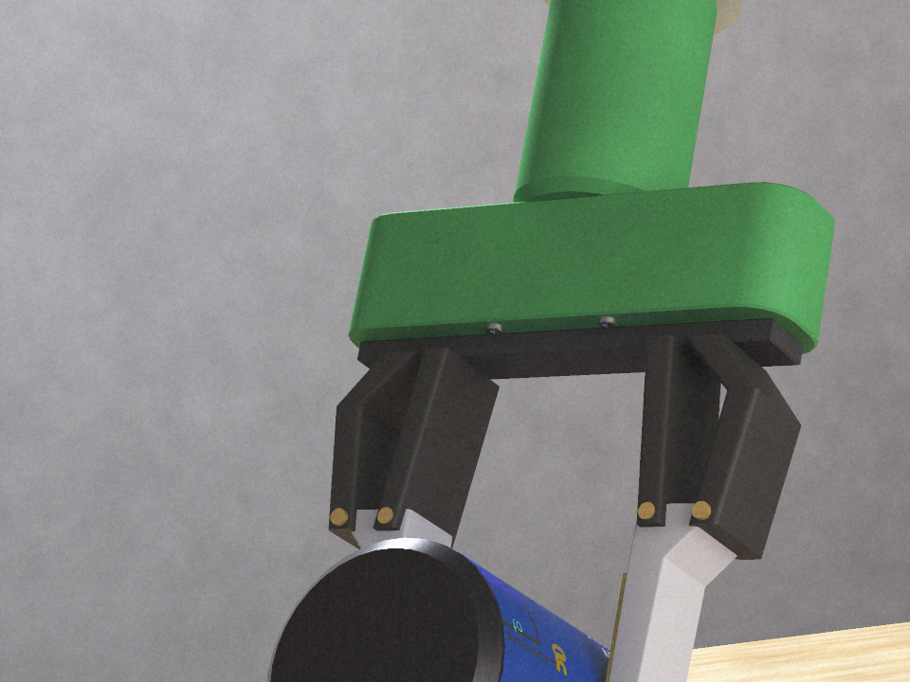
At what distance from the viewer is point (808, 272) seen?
2.478 feet

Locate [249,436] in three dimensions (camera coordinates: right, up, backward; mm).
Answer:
(-224, -104, -3293)

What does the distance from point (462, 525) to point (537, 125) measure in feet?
8.60

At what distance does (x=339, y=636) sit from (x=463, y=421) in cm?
10.4

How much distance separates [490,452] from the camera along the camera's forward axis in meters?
3.40

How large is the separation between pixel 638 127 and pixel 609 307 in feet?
0.17

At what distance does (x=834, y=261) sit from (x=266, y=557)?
0.74m

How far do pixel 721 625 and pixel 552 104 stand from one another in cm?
279.6

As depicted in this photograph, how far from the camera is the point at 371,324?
0.81 meters

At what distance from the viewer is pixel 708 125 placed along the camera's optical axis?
3.39 metres

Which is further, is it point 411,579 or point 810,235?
point 810,235

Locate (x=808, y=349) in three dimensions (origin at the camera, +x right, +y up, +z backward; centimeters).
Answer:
(9.0, -0.2, -76.5)

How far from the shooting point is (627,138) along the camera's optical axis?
0.79 m

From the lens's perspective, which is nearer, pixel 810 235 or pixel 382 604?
pixel 382 604

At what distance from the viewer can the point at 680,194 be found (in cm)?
76.9

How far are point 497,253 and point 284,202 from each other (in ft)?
8.08

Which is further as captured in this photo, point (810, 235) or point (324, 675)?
point (810, 235)

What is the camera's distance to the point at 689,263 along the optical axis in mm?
759

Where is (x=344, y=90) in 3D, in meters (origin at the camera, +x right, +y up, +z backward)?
(-0.119, 0.269, -3.238)

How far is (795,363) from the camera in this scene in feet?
2.49

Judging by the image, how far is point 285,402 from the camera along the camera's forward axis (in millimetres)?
3298
